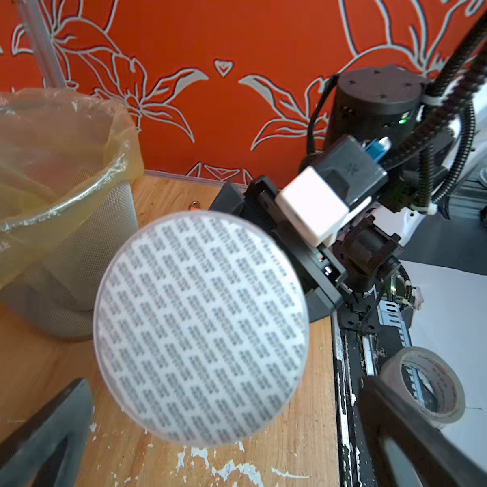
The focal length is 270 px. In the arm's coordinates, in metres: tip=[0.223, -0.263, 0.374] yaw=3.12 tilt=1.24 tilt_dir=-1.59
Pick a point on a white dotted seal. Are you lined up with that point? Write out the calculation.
White dotted seal: pixel (199, 329)
Spot straight below the gripper: (224, 411)
Gap right in the image ≈ -0.011 m
Gap up in the image ≈ 0.024 m
Image right, in the arm's axes = (cos(yaw), sin(yaw)) = (cos(3.12), sin(3.12)) = (-1.000, 0.022)
Image up, in the arm's axes = (-sin(yaw), cos(yaw)) = (-0.022, -1.000)
Move = gap right × image right + gap up × image up = -0.011 × (-1.000, 0.022) + 0.024 × (-0.022, -1.000) = (0.010, -0.024) m
New position = tip + move = (0.223, -0.263) + (0.010, -0.024) = (0.233, -0.287) m
Distance to move = √(0.010² + (-0.024)²) = 0.026 m
Lined up (within 0.02 m)? 0.026 ≥ 0.02, so no
